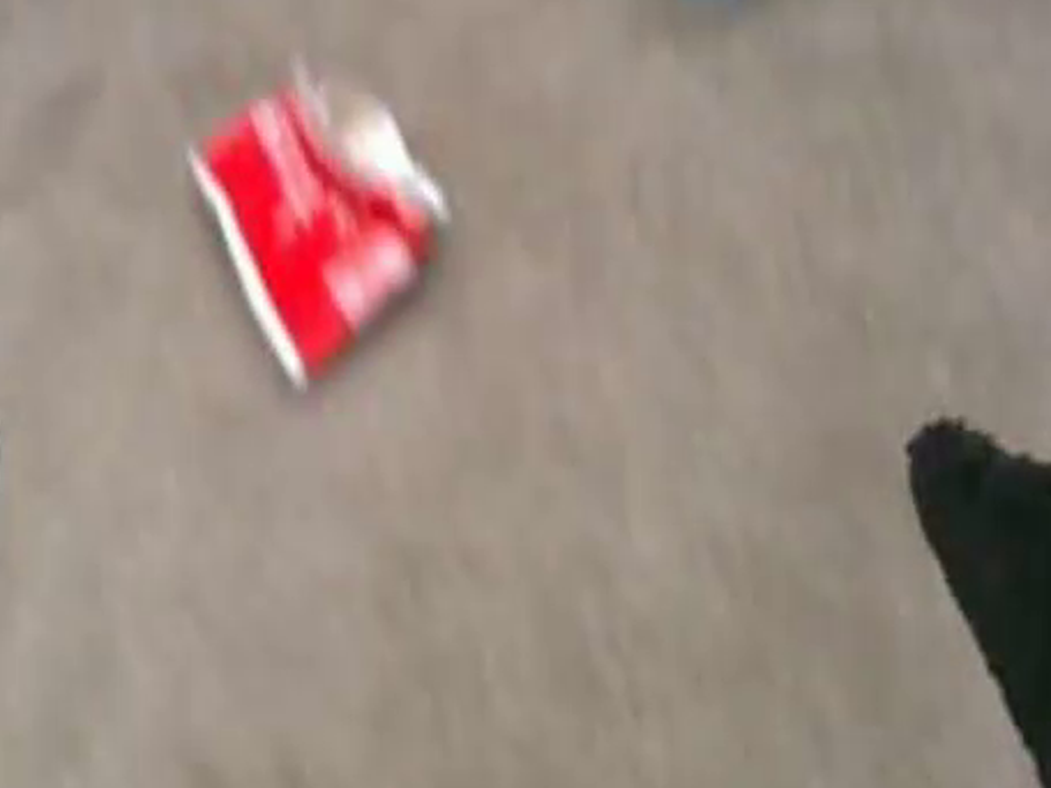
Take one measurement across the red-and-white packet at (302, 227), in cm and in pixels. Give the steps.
Real span ≈ 10.2 cm
Endpoints: (236, 270), (412, 157)
Apparent span = sqrt((412 - 236)^2 + (270 - 157)^2) = 209 px
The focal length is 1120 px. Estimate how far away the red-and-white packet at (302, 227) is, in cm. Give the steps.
Depth = focal length * real span / apparent span = 1120 * 10.2 / 209 = 54.7 cm
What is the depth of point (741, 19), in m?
0.607
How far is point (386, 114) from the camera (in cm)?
60.9
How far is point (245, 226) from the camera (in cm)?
56.9
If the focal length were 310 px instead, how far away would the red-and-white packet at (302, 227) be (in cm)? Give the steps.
Depth = focal length * real span / apparent span = 310 * 10.2 / 209 = 15.1 cm
